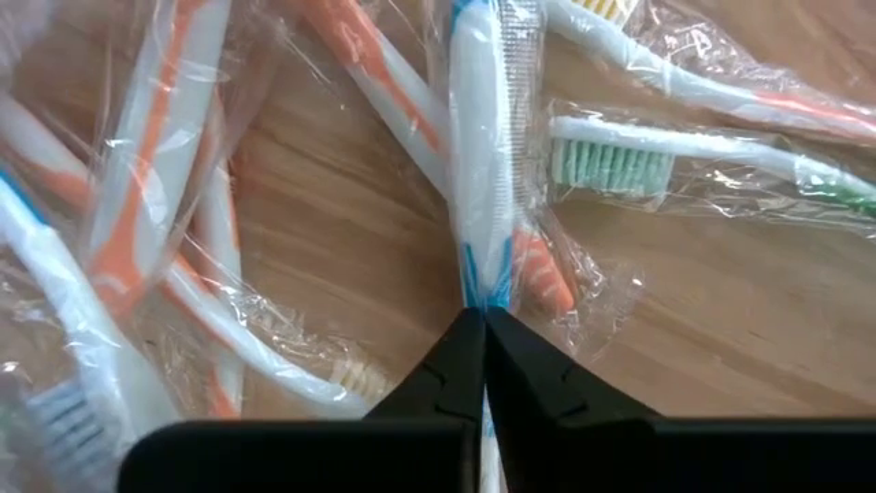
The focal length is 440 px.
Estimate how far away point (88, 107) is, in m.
0.104
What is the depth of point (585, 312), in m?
0.128
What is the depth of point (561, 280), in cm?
12.1
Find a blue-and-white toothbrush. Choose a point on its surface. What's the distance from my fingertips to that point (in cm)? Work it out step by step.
Where the fingertips would meet: at (489, 321), depth: about 10.9 cm
Blue-and-white toothbrush: at (482, 173), depth: about 9.9 cm
Forward = object depth - fingertip depth = 9.9 - 10.9 = -1.0 cm
Right of the fingertips: about -0.2 cm
Down from the fingertips: about -3.5 cm
Straight-line distance = sqrt(forward^2 + right^2 + down^2) = sqrt((-1.0)^2 + (-0.2)^2 + (-3.5)^2) = 3.6 cm
